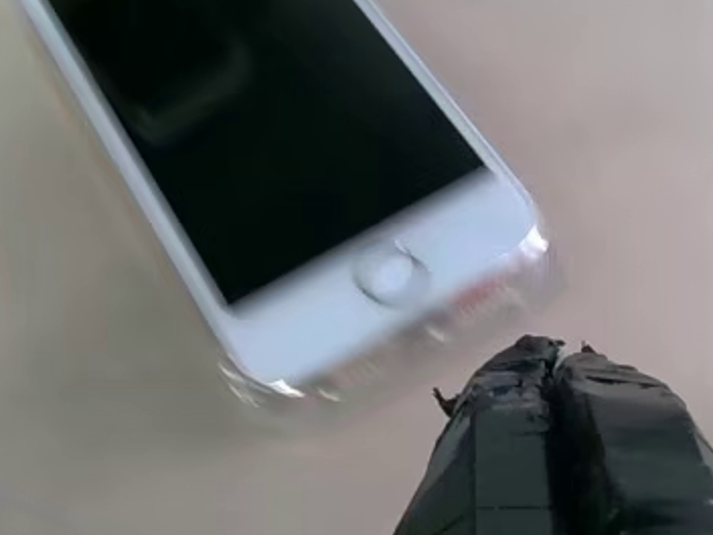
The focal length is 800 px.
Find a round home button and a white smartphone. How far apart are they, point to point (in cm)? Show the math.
Round home button: pixel (391, 278), depth ≈ 14.0 cm
White smartphone: pixel (339, 219), depth ≈ 14.2 cm
Offset in the image plane ≈ 1.4 cm
Depth offset = 14.2 - 14.0 = 0.2 cm
Distance = √(offset in the image plane² + depth offset²) = √(1.4² + 0.2²) = 1.4 cm
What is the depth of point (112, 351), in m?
0.132
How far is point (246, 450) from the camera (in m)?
0.128
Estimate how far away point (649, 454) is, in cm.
6.8
